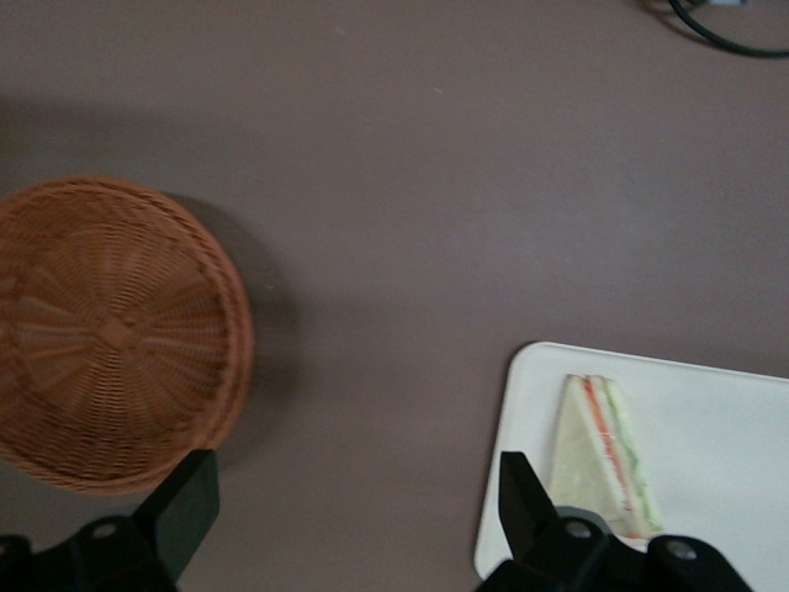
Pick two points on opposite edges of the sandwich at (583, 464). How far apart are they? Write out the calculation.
Physical size: about 9.0 cm
Edge pixels: (549, 475), (636, 448)
Apparent size = sqrt((636 - 549)^2 + (475 - 448)^2) = 91 px
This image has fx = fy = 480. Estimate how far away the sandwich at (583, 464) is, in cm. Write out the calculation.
Depth = focal length * physical size / apparent size = 480 * 9.0 / 91 = 47.5 cm
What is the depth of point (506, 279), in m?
0.465
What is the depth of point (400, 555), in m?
0.497
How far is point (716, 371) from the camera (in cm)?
46.8
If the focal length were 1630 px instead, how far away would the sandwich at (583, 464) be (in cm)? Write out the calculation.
Depth = focal length * physical size / apparent size = 1630 * 9.0 / 91 = 161.2 cm
